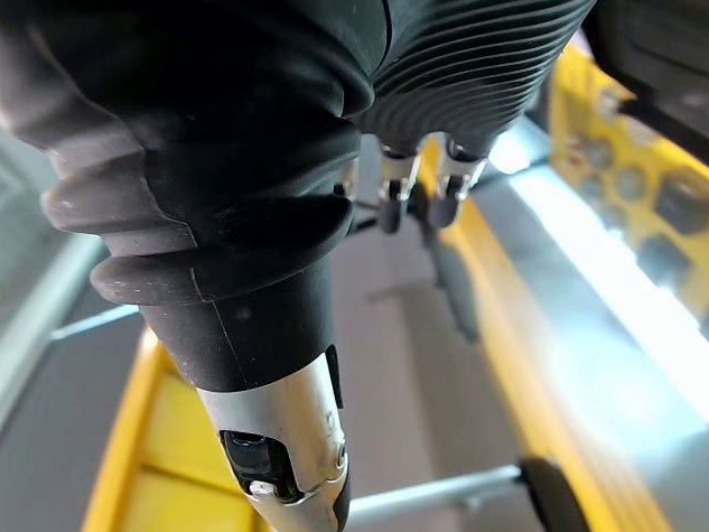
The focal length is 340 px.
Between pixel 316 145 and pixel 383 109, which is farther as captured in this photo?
pixel 383 109

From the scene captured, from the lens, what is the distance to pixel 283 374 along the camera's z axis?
0.257ft

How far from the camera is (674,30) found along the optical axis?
300 mm

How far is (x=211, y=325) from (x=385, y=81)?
0.259 feet

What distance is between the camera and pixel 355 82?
0.070 meters

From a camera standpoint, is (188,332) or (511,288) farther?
(511,288)

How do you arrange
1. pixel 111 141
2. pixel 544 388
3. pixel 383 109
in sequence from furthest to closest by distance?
1. pixel 544 388
2. pixel 383 109
3. pixel 111 141

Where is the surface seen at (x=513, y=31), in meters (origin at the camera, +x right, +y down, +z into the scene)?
(0.039, -0.058, 0.086)

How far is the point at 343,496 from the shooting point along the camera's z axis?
101 mm

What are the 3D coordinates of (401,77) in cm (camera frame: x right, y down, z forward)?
(1.3, -5.2, 9.7)

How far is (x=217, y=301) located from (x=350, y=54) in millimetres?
53

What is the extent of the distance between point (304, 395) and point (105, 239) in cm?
5.5

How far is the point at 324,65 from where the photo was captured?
6.2cm

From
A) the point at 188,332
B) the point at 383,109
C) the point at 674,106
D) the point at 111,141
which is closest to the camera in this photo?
the point at 111,141

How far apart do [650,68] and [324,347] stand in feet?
1.458

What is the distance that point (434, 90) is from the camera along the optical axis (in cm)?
10.4

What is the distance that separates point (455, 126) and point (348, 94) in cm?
6.3

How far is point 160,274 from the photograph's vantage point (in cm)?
5.9

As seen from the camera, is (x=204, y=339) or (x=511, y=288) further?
(x=511, y=288)

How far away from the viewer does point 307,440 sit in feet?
0.289

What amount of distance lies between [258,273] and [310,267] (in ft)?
0.043

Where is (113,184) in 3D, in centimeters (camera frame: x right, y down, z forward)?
(-3.7, -1.3, 5.2)

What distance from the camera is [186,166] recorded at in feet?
0.168
